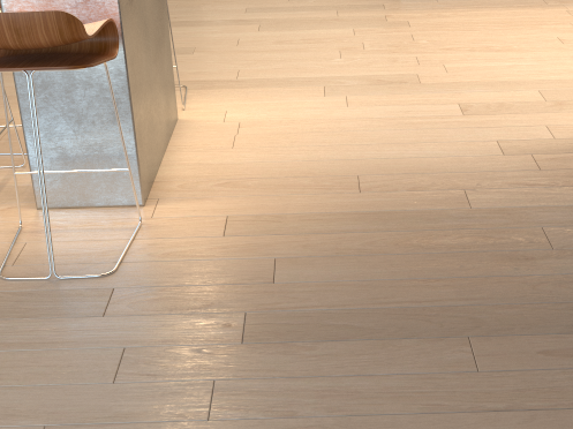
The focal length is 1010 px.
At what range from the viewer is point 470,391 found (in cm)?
234

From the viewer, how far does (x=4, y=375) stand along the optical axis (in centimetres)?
251

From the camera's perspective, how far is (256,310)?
277cm

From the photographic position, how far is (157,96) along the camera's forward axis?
3937mm

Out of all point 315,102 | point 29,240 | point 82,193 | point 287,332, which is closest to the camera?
point 287,332

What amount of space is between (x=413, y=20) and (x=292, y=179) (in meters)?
2.76

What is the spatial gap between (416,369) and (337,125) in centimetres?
202

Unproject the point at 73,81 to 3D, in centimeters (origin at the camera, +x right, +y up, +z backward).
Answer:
(-69, 43, -338)

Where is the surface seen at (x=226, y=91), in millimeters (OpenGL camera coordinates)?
(-279, 571, -4857)

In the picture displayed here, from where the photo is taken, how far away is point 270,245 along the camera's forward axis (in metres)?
3.18

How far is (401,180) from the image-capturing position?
367cm

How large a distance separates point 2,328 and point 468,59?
3.23 metres

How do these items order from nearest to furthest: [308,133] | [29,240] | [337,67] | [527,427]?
[527,427], [29,240], [308,133], [337,67]

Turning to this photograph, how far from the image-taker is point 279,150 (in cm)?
404

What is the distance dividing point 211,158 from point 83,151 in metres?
0.64

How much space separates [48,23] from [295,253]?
3.17ft

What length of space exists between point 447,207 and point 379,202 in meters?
0.24

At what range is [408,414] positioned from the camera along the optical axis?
7.42 ft

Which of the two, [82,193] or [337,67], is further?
[337,67]

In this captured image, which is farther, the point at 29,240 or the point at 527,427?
the point at 29,240

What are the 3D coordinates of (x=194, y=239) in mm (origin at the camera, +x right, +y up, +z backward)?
(-295, -83, -3254)

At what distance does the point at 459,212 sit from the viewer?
3364 mm

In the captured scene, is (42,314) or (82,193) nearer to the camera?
(42,314)
